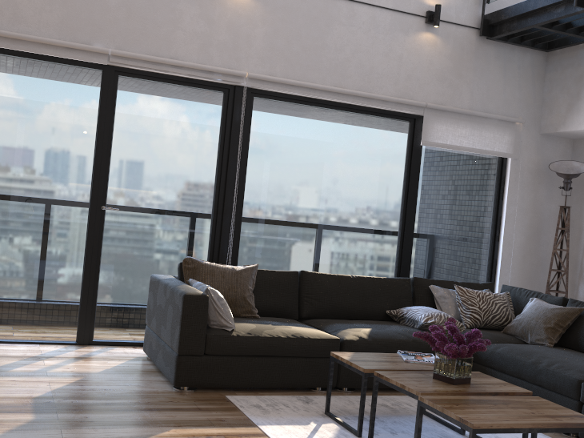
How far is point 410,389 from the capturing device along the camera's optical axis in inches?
130

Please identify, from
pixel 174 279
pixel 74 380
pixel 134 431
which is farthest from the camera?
pixel 174 279

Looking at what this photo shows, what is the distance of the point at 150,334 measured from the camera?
4.82 metres

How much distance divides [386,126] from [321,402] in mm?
2697

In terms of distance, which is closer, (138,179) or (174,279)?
(174,279)

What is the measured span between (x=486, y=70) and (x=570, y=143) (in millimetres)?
1134

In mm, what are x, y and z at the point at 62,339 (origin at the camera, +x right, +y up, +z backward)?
(-1662, -870, -5087)

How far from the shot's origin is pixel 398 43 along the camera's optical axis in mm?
5966

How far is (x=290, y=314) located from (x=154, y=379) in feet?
3.83

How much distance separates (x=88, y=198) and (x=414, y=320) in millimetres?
2504

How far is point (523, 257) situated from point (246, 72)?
3091 mm

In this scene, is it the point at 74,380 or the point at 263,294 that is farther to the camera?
the point at 263,294

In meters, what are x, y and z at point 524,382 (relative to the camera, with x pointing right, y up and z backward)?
(1.42, -1.00, -4.39)

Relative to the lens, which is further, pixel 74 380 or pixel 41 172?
pixel 41 172

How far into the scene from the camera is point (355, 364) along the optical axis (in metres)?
3.70

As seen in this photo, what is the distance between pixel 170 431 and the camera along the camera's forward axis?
3.41 m

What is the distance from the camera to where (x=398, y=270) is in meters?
6.14

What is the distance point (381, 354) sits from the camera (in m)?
4.06

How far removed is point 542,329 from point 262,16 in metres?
3.09

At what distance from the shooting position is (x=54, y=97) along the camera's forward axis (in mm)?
4989

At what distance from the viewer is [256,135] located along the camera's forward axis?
18.4ft

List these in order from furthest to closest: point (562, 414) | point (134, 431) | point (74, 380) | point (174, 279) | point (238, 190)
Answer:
point (238, 190)
point (174, 279)
point (74, 380)
point (134, 431)
point (562, 414)

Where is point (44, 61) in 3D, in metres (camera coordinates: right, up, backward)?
(-1.75, 1.11, -4.94)
